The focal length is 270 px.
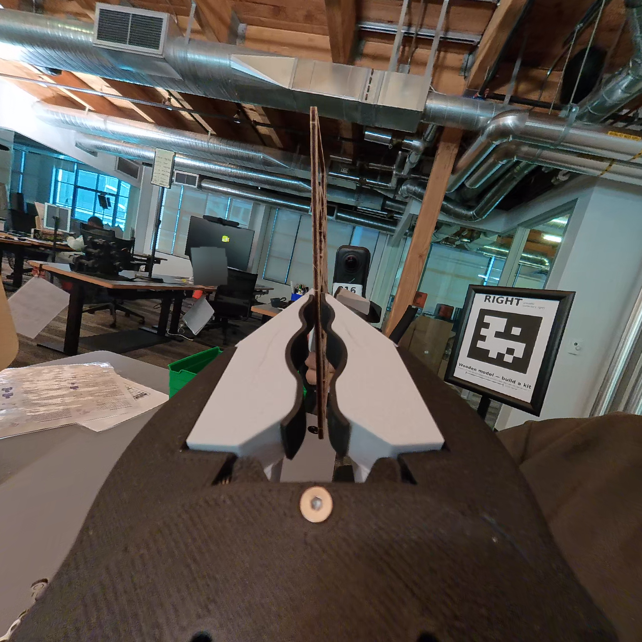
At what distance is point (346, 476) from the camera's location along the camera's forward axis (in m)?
0.494

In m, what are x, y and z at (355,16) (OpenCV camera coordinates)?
(0.302, -2.684, 2.372)

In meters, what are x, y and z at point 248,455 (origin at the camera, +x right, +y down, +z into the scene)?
(-0.017, 0.032, 0.063)

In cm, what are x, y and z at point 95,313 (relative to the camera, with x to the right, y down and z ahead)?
(-289.0, -9.6, 345.1)

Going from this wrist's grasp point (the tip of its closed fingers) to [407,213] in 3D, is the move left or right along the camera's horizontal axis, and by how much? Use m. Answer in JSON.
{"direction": "right", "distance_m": 1.389}

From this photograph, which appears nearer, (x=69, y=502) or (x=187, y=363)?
(x=69, y=502)

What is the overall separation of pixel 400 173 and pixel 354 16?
178.3cm

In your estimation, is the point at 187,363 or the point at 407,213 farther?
the point at 407,213

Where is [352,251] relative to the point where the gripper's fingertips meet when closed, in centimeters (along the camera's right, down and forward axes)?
(4.1, -7.6, 19.7)

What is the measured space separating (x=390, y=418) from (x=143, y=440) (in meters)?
0.061

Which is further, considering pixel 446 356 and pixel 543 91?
pixel 446 356

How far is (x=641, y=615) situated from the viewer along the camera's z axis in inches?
8.00

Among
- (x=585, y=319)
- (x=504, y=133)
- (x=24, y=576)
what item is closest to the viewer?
(x=24, y=576)

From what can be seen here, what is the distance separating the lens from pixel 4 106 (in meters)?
4.632

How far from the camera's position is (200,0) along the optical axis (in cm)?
227.8

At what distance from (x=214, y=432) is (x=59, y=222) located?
15.702 ft

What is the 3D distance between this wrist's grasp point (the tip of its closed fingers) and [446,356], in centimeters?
478.8

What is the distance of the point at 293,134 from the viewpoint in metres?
4.530

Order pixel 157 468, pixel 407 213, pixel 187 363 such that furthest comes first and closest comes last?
1. pixel 407 213
2. pixel 187 363
3. pixel 157 468

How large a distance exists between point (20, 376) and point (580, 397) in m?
3.534

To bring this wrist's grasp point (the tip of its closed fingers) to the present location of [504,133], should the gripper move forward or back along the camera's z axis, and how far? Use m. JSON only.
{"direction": "forward", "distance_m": 1.824}

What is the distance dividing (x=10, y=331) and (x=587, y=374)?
348.4cm

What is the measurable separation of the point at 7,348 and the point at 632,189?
3824mm

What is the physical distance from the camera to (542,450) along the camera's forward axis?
340 millimetres

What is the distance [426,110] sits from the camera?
7.347ft

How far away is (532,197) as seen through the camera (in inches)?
129.07

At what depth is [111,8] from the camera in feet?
7.440
